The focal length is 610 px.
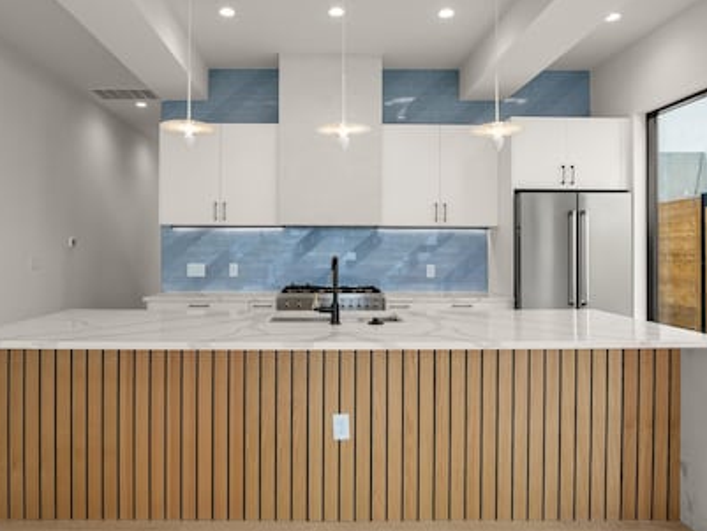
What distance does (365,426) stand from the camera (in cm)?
283

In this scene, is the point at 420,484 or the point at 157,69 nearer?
the point at 420,484

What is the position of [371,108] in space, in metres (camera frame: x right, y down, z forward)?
(0.14, -1.33, 5.16)

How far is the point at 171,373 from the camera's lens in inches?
109

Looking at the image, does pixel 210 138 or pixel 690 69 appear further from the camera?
pixel 210 138

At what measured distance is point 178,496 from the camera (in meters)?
2.77

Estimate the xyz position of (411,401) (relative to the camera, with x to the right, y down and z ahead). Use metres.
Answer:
(0.26, 0.62, 2.84)

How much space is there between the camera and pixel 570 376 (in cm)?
291

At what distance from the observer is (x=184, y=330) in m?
2.65

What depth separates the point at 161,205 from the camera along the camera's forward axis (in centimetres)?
516

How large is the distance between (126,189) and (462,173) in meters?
4.57

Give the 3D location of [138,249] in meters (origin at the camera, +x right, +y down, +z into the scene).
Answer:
(-3.00, -0.22, 8.31)

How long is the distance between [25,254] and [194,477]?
10.9 ft

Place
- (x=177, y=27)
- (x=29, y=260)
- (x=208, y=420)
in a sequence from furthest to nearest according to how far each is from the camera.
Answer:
1. (x=29, y=260)
2. (x=177, y=27)
3. (x=208, y=420)

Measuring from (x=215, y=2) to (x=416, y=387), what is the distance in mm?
2861

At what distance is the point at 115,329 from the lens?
8.79 ft

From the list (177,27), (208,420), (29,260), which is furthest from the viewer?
(29,260)

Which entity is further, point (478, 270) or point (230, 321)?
point (478, 270)

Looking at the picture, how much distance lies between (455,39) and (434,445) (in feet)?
10.7

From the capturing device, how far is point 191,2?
3968 mm

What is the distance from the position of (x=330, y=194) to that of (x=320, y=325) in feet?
7.87

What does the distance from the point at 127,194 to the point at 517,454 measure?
6.40 meters

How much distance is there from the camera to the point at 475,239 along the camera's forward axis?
5667mm
